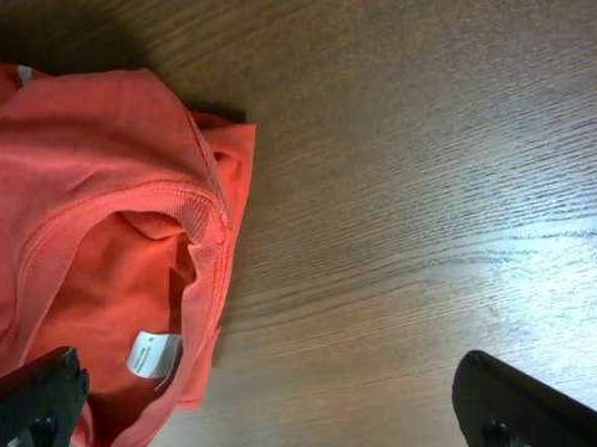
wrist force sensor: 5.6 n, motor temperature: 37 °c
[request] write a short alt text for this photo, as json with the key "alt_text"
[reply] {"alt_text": "a crumpled piece of red clothing on a brown wooden surface, with dark gripper fingers at the bottom corners"}
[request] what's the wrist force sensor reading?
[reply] the wrist force sensor reads 5.6 n.
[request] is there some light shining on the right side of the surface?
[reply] yes, there's a bright sheen on the right side.
[request] State the distance between the gripper fingertips and the shirt at (61,224).
[reply] 12.4 cm
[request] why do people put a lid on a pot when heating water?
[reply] a lid keeps heat and steam in, so the water boils faster.
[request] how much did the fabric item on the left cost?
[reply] i can't tell what it cost from a photo.
